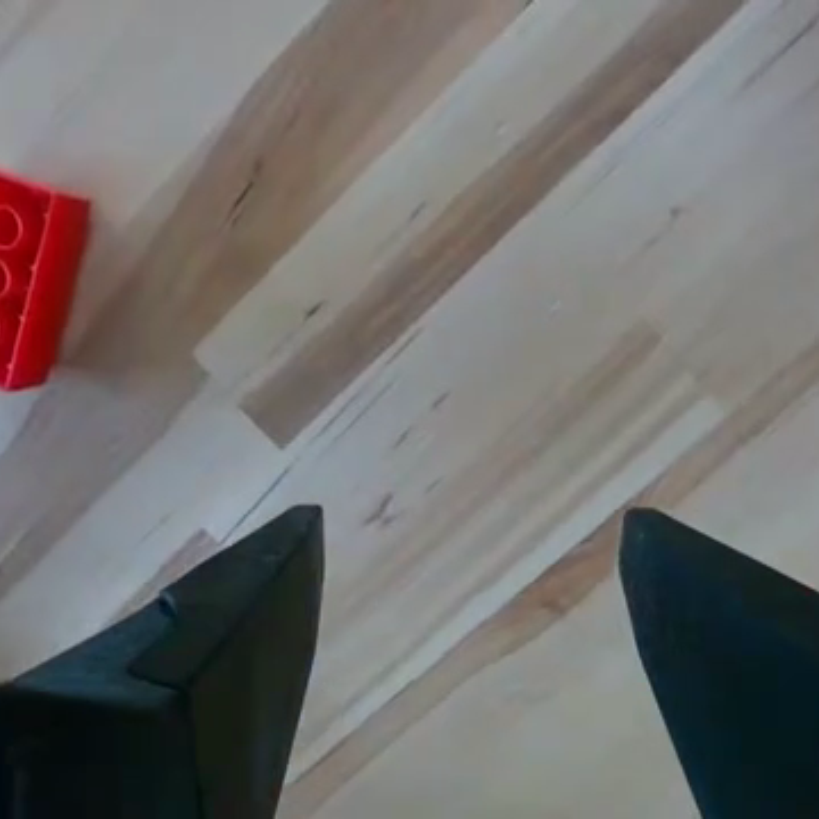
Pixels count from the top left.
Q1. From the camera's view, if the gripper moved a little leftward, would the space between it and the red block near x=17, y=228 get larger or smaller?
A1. smaller

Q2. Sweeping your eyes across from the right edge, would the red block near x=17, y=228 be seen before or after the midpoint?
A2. after

